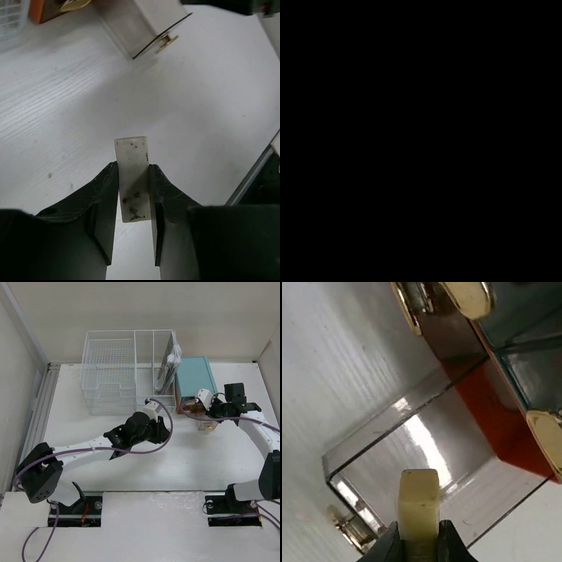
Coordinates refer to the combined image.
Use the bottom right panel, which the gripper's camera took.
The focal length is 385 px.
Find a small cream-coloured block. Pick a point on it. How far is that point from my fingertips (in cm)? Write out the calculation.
Where the fingertips would meet: at (423, 529), depth ≈ 14.9 cm
Small cream-coloured block: at (418, 494), depth ≈ 12.8 cm
Ahead = object depth - fingertip depth = 12.8 - 14.9 = -2.1 cm
Right of the fingertips ≈ -0.1 cm
Down from the fingertips ≈ -1.4 cm
Distance = sqrt(ahead^2 + right^2 + down^2) = sqrt((-2.1)^2 + (-0.1)^2 + (-1.4)^2) = 2.5 cm
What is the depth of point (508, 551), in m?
0.30
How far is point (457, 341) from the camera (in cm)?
19.9
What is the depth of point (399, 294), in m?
0.20
